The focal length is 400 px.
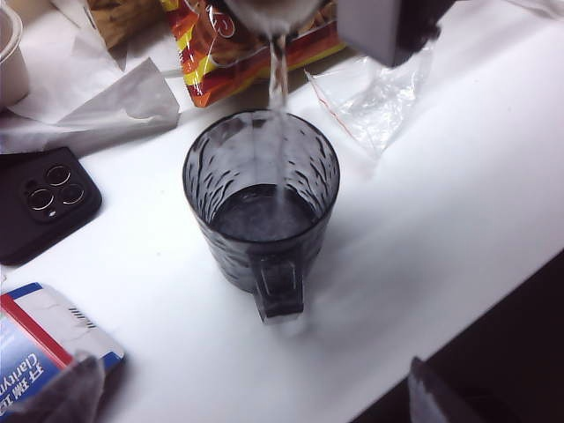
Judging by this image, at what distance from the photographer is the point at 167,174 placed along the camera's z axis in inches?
11.85

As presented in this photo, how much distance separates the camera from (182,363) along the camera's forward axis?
0.244m

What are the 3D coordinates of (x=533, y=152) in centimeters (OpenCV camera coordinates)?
(19.5, -4.8, 32.1)

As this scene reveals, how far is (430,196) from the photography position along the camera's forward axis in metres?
0.301

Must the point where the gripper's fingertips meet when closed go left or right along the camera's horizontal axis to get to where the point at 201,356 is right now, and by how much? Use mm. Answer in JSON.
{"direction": "left", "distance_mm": 45}

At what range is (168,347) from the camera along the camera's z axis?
248mm

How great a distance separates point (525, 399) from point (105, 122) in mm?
338

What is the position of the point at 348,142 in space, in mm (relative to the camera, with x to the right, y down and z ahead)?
(47, -56, 319)

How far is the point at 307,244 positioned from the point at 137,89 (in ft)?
0.608

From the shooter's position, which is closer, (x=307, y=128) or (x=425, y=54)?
(x=307, y=128)

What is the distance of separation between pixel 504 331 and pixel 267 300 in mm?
173

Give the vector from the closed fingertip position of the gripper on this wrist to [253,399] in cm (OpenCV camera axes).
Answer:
(-1.2, 7.2, 14.2)

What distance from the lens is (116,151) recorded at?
0.308m

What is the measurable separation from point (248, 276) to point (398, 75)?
232mm

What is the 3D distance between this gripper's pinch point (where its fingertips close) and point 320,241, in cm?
13.4

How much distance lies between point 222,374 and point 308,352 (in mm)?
54

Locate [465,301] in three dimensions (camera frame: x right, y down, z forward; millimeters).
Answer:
(117, 59, 267)

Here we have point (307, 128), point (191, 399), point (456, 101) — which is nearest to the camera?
point (307, 128)

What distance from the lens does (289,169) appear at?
251mm

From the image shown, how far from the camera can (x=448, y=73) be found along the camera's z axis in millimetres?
355

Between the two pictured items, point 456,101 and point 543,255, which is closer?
point 543,255

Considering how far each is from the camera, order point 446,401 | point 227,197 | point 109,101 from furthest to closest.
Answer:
1. point 109,101
2. point 227,197
3. point 446,401

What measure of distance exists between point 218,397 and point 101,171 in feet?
0.598

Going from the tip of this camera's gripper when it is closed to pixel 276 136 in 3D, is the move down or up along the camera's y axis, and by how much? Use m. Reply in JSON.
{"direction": "up", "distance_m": 0.081}

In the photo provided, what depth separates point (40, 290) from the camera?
246 millimetres

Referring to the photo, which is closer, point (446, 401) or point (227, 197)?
point (446, 401)

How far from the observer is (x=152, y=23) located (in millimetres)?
356
